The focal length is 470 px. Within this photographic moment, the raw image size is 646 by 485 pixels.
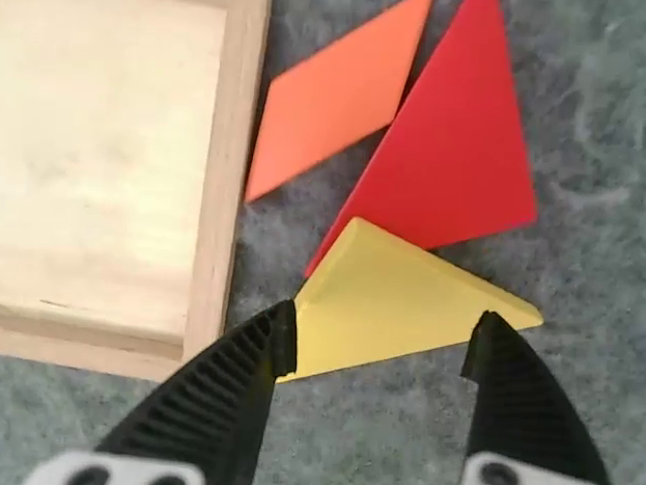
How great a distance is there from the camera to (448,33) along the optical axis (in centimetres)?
12.1

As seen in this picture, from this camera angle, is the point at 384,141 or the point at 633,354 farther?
the point at 633,354

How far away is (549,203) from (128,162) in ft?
0.412

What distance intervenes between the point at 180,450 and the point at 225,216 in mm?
69

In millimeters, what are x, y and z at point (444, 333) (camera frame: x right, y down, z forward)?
(37, 28, 141)

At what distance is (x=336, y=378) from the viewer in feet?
0.519

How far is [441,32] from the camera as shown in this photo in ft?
0.424

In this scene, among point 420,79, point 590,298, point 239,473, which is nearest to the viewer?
point 239,473

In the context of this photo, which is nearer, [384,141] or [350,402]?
[384,141]

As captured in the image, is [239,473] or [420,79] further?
[420,79]

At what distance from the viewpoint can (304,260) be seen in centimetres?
14.8

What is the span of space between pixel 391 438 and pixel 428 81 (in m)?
0.118

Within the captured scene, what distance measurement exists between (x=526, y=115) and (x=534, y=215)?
29mm

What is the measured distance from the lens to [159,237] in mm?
144

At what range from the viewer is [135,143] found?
0.448ft

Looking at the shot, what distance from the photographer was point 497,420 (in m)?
0.084

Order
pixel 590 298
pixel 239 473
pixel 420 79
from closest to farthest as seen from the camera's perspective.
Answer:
pixel 239 473, pixel 420 79, pixel 590 298

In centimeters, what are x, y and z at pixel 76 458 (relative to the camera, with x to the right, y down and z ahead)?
(-3.8, 3.4, 7.4)

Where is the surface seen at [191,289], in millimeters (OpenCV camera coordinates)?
(-39, 14, 141)

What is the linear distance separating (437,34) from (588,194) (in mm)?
65

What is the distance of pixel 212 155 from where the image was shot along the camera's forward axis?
0.426 ft

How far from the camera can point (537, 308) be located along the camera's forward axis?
5.88 inches

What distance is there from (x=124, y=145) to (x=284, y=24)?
5.7 centimetres
